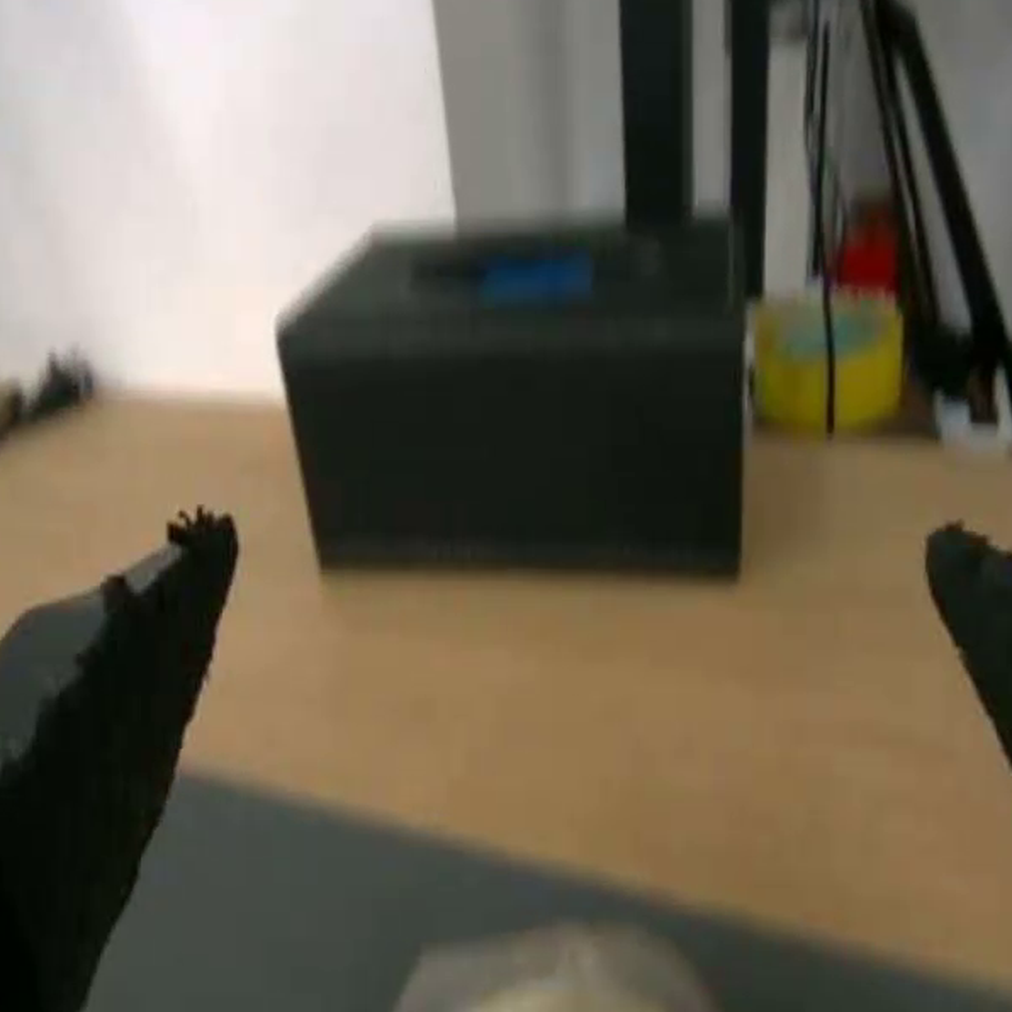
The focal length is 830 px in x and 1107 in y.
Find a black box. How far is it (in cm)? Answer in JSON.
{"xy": [510, 398], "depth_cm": 34.2}
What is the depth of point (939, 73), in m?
2.254
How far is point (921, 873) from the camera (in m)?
0.255
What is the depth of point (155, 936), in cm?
26.8
